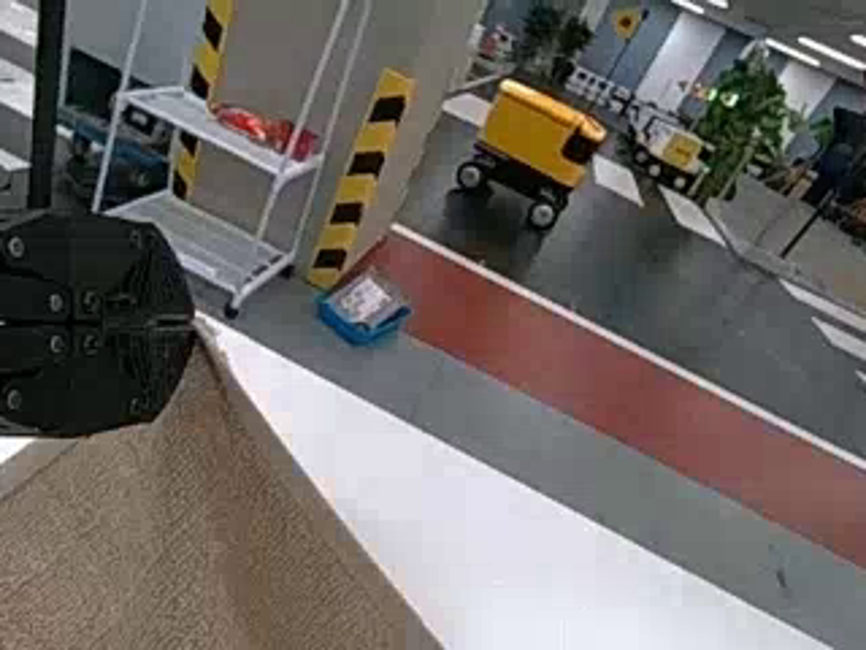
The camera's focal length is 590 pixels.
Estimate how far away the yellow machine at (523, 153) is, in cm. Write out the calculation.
Actual size ≈ 68.7 cm
Opposite edges: (483, 132), (579, 182)
Apparent size = √((579 − 483)² + (182 − 132)²) = 108 px
Depth = focal length × actual size / apparent size = 590 × 68.7 / 108 = 375.3 cm
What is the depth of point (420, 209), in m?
3.360
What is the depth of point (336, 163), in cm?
196.1
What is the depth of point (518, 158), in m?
3.744
